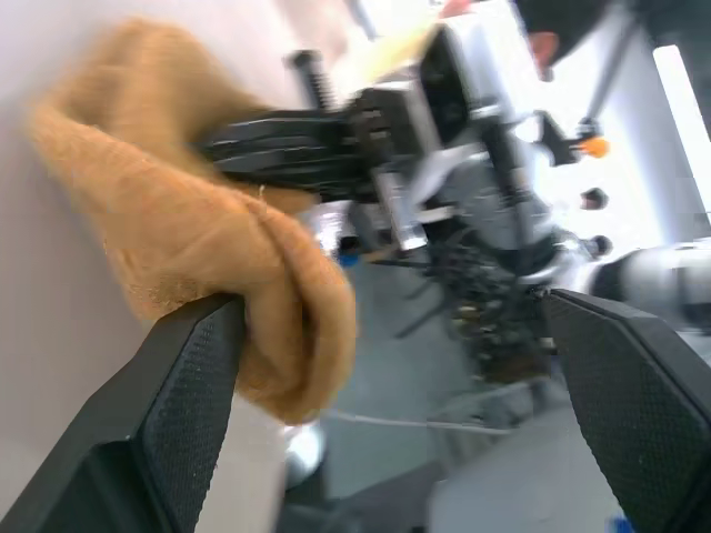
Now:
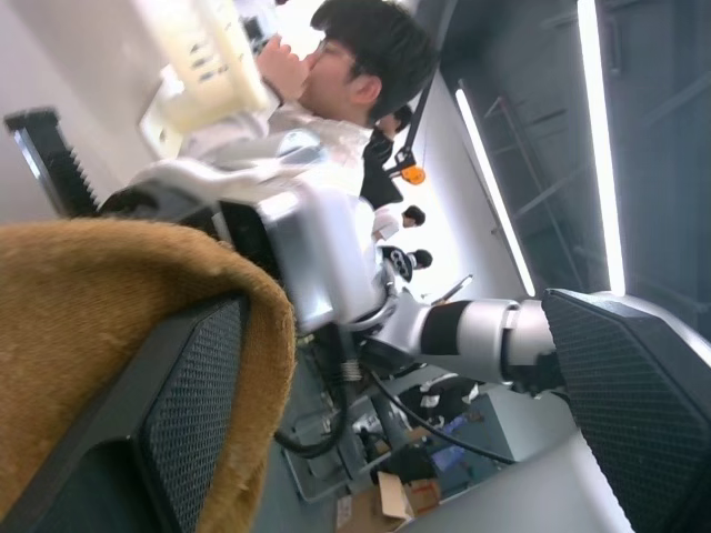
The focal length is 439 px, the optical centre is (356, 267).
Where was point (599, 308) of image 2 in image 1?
on the gripper
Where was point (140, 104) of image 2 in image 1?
[341, 54]
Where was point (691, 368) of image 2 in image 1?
on the gripper
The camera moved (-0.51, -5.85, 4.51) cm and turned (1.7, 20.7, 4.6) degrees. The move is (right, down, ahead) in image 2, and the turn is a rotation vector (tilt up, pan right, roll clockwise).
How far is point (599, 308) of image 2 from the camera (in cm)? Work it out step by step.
Match in image 1: it moves with the camera, so can't triangulate
Depth by eye ≈ 8.2 cm
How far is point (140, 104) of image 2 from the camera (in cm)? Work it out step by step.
Match in image 1: (341, 54)
Lens distortion: small
With the camera's turn undone = (341, 54) rotated by (-1.7, -20.7, -4.6) degrees = (156, 60)
Disparity in y = 60 − 104 = -44 px
Pixels from centre = 60 − 267 = -207 px
Depth = (focal length × move down − pixels from centre × move ahead) ÷ disparity = (439 × (-5.85) − (-207) × 4.51) ÷ (-44) = (-2568.15 − (-933.57)) ÷ (-44) = -1634.58 ÷ (-44) = 37.1 cm
